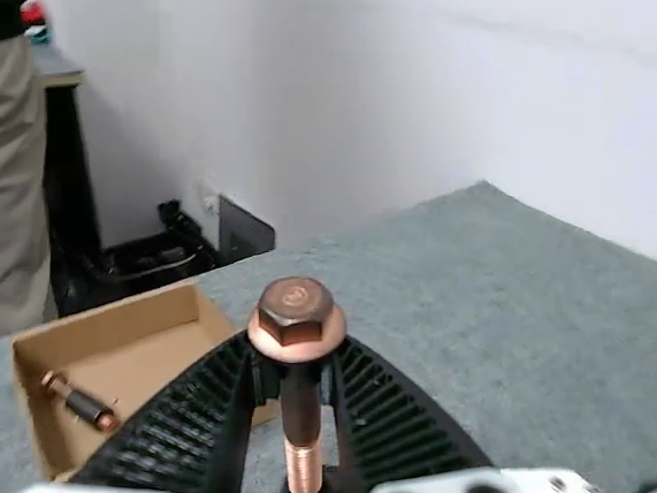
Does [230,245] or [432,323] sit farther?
[230,245]

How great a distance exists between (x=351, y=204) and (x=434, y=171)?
8.21 inches

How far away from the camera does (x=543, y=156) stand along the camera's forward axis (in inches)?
25.30

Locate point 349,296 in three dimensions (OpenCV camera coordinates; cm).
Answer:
(2.1, 5.1, 53.2)

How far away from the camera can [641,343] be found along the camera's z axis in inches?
18.36

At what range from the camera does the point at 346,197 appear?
0.95 meters

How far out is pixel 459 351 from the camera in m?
0.47

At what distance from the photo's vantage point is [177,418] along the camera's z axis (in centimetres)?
9.4

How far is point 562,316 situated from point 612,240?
0.17 m

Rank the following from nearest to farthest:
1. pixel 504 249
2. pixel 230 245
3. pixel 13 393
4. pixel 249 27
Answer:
pixel 13 393 → pixel 504 249 → pixel 249 27 → pixel 230 245

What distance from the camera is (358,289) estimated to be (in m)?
0.54

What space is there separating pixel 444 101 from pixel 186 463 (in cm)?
70.1

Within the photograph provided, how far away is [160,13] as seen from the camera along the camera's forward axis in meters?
1.30

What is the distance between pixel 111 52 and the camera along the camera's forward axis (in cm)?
142.5

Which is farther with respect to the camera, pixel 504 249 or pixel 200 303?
pixel 504 249

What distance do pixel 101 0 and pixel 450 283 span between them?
50.06 inches

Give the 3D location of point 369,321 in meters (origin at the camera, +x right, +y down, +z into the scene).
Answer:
(0.039, 0.072, 0.497)
